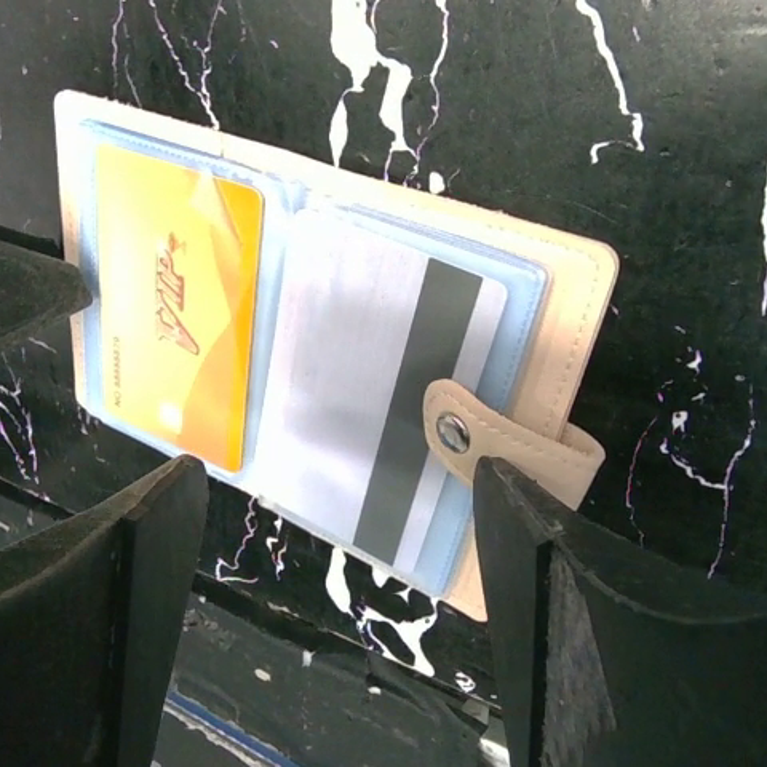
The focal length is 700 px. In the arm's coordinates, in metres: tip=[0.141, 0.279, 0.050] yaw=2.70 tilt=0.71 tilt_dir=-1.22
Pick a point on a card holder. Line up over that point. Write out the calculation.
Card holder: pixel (334, 331)
Going straight down, the gripper lands at: (398, 424)
Error right in the picture ≈ -0.018 m
Error up in the picture ≈ 0.021 m
Picture right, in the arm's axes = (cos(yaw), sin(yaw)) = (cos(2.70), sin(2.70)) = (-0.904, 0.427)
Picture up, in the arm's axes = (-sin(yaw), cos(yaw)) = (-0.427, -0.904)
Move = error right × picture right + error up × picture up = -0.018 × (-0.904, 0.427) + 0.021 × (-0.427, -0.904) = (0.007, -0.027) m
Goal = tip + move = (0.141, 0.279) + (0.007, -0.027) = (0.148, 0.252) m
Length of the move = √(0.007² + (-0.027)²) = 0.028 m
Lined up before moving (within 0.02 m)? 0.028 ≥ 0.02, so no
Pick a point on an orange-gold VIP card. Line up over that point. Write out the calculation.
Orange-gold VIP card: pixel (179, 216)
Going straight down, the gripper lands at: (398, 424)
Error right in the picture ≈ -0.064 m
Error up in the picture ≈ 0.046 m
Picture right, in the arm's axes = (cos(yaw), sin(yaw)) = (cos(2.70), sin(2.70)) = (-0.904, 0.427)
Picture up, in the arm's axes = (-sin(yaw), cos(yaw)) = (-0.427, -0.904)
Move = error right × picture right + error up × picture up = -0.064 × (-0.904, 0.427) + 0.046 × (-0.427, -0.904) = (0.038, -0.069) m
Goal = tip + move = (0.141, 0.279) + (0.038, -0.069) = (0.179, 0.210) m
Length of the move = √(0.038² + (-0.069)²) = 0.079 m
Lined up before moving (within 0.02 m)? 0.079 ≥ 0.02, so no
